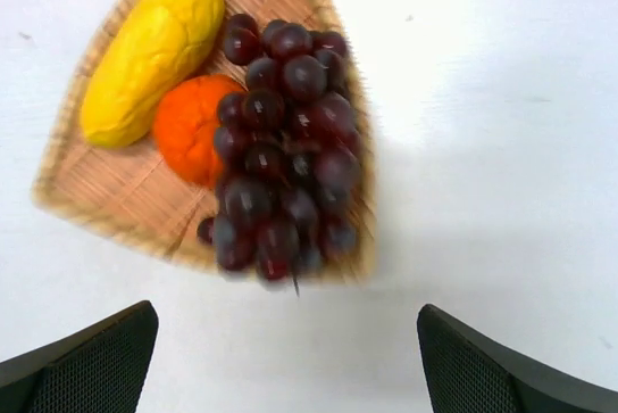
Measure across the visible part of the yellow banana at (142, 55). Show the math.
True size: about 4.5 cm
Opposite edges: (115, 36), (180, 81)
Apparent size = sqrt((180 - 115)^2 + (81 - 36)^2) = 79 px
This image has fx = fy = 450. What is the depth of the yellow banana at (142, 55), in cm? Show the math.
Depth = focal length * true size / apparent size = 450 * 4.5 / 79 = 25.6 cm
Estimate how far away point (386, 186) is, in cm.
31.9
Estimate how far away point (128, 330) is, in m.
0.127
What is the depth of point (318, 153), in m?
0.245
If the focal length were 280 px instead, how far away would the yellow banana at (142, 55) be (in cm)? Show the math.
Depth = focal length * true size / apparent size = 280 * 4.5 / 79 = 15.9 cm
